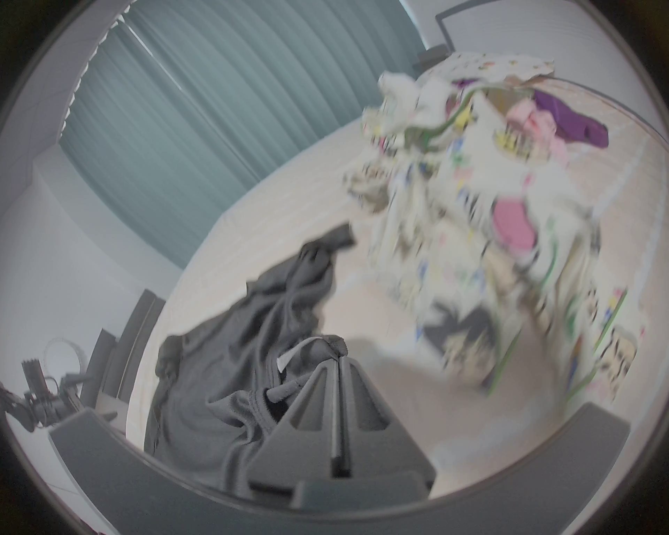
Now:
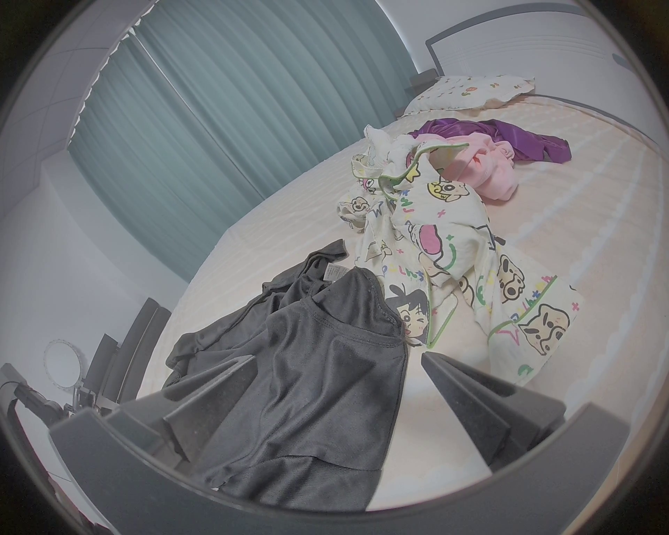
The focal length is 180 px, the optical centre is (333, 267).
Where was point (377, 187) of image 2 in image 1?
[402, 146]
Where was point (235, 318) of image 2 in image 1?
[216, 323]
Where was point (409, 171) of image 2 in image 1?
[457, 116]
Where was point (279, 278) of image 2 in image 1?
[266, 277]
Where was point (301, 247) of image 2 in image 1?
[297, 232]
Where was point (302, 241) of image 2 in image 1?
[298, 225]
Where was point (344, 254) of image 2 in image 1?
[351, 242]
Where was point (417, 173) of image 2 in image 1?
[472, 119]
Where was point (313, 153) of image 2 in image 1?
[313, 130]
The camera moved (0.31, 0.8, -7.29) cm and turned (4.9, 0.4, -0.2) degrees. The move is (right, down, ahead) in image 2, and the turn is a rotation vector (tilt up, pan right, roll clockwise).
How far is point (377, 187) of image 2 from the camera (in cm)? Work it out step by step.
Same point in image 1: (402, 146)
Lens distortion: too large to triangulate
Depth by eye: about 22.9 cm
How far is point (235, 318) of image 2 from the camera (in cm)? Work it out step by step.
Same point in image 1: (216, 323)
Lens distortion: too large to triangulate
Depth by eye: about 31.2 cm
